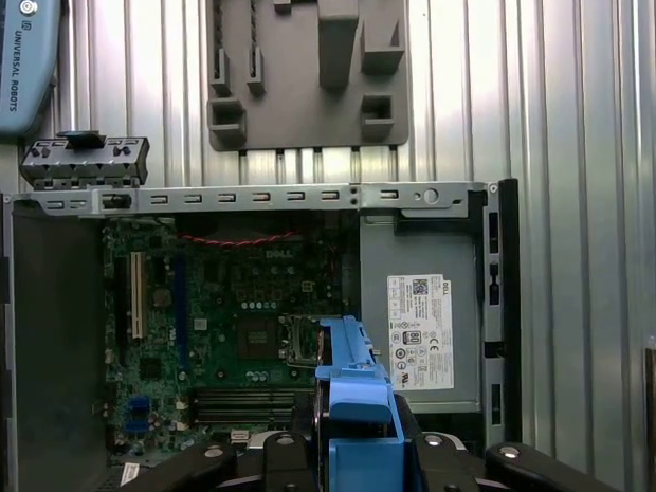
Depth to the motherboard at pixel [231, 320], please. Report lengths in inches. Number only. 16.6
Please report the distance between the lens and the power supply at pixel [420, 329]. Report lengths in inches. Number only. 11.1
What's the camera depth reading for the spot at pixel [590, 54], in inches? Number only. 17.6
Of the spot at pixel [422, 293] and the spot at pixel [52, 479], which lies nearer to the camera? spot at pixel [422, 293]
